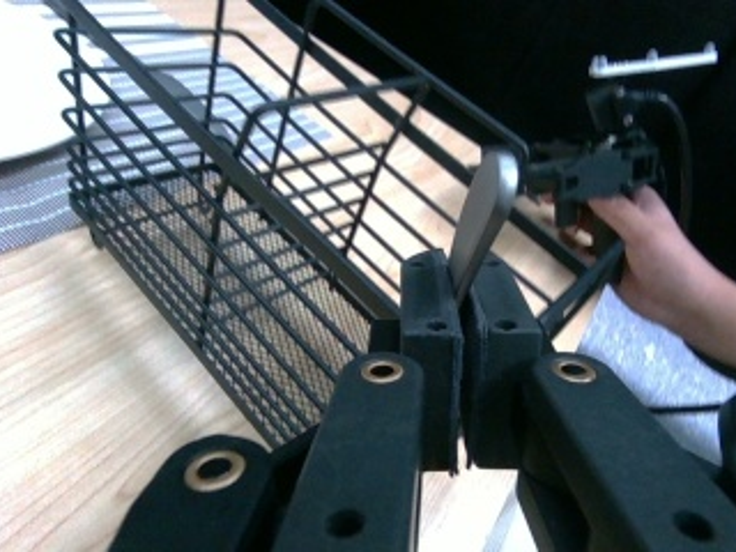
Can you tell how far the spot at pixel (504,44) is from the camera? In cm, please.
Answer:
116.4 cm
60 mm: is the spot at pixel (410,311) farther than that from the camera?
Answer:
yep
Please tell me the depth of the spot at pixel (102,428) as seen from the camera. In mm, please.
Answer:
207 mm
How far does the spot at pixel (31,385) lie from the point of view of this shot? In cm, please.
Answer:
21.0 cm
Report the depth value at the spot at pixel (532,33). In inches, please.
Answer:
44.0 in
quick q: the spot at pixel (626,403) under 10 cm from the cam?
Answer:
yep
